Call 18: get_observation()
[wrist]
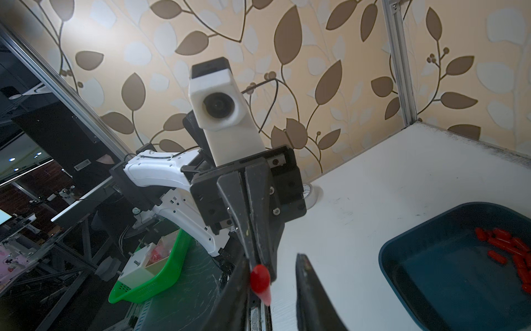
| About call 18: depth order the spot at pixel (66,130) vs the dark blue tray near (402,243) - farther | The spot at pixel (66,130). |
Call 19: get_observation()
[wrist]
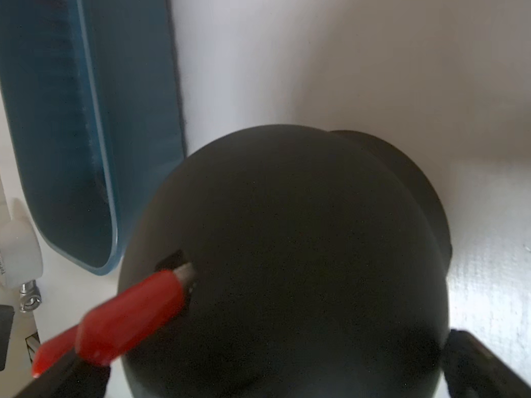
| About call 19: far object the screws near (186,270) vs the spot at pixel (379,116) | The spot at pixel (379,116). |
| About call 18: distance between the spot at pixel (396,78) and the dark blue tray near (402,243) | 596mm. |
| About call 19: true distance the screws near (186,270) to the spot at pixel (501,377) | 79mm. |
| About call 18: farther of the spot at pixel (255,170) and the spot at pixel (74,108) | The spot at pixel (74,108). |
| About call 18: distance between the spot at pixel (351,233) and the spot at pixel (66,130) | 1051mm. |
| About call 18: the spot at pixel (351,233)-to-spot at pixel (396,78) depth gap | 192mm. |
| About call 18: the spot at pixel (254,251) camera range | 114mm. |
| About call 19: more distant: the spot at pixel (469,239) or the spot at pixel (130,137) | The spot at pixel (130,137). |
